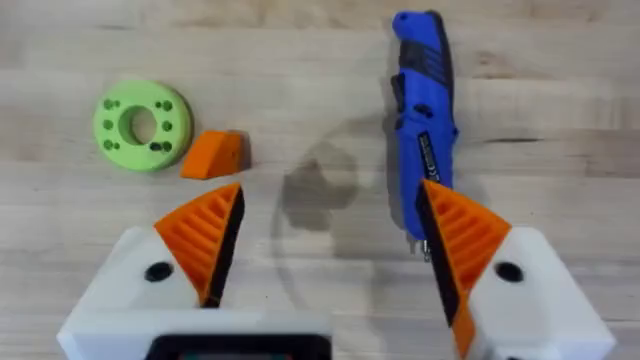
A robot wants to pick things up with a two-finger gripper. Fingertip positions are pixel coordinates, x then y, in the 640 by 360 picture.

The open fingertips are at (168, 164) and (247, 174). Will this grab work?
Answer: Yes

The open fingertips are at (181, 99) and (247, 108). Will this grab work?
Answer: No

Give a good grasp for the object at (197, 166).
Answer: [[191, 116], [225, 198]]

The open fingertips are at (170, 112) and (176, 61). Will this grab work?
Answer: No

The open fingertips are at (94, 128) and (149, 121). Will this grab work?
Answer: Yes

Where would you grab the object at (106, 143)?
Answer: [[147, 124], [153, 73]]

